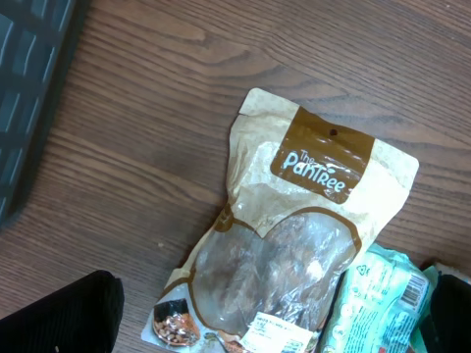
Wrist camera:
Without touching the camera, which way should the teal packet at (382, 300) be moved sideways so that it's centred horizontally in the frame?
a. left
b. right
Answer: a
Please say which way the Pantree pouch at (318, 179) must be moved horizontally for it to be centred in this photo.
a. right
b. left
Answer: b
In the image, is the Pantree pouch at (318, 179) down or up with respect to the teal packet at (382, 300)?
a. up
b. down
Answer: a
